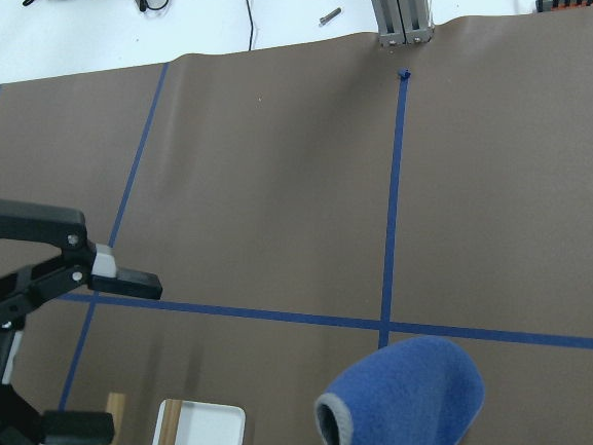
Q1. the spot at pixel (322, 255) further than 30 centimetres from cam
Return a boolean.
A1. True

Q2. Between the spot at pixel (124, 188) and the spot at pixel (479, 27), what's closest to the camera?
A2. The spot at pixel (479, 27).

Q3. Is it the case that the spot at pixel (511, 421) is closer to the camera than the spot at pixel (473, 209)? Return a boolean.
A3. True

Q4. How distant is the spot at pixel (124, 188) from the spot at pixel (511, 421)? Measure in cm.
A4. Approximately 58.6 centimetres.

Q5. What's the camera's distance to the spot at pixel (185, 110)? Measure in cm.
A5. Approximately 73.6 centimetres.

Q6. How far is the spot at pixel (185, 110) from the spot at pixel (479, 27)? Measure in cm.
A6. Approximately 43.3 centimetres.

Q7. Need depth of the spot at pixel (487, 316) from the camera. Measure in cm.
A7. Approximately 47.1 centimetres.

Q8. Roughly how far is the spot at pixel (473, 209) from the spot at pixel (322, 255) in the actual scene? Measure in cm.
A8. Approximately 17.7 centimetres.

